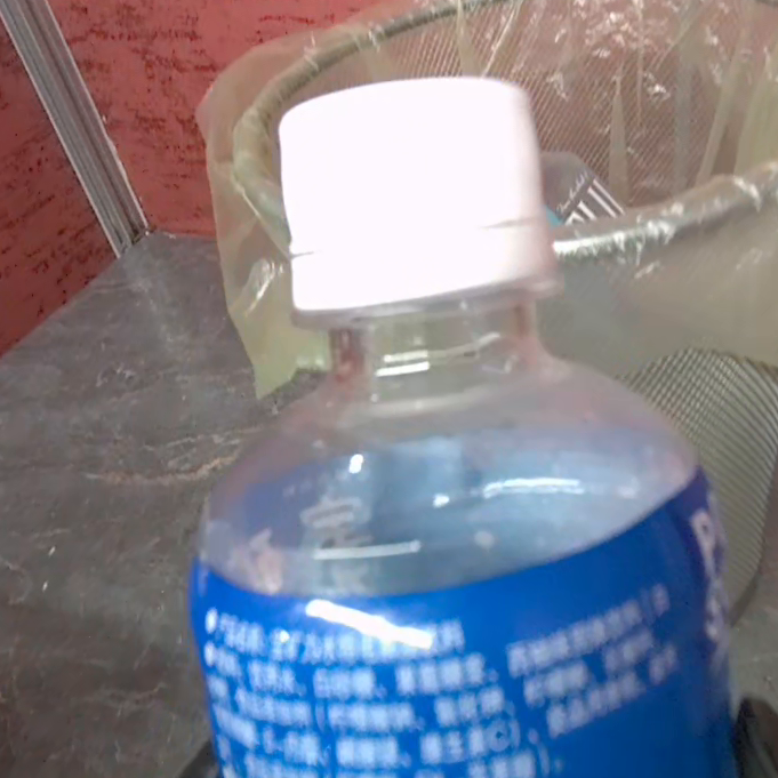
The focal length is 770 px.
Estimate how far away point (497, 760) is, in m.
0.07
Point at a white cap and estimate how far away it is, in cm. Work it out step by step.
Position in the image: (417, 192)
Edges: (284, 205), (539, 178)
Apparent span = sqrt((539 - 284)**2 + (205 - 178)**2) = 256 px
Physical span ~ 2.8 cm
Distance from the camera = focal length * physical span / apparent span = 770 * 2.8 / 256 = 8.4 cm
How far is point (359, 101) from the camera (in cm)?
8.1
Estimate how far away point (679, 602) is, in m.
0.07
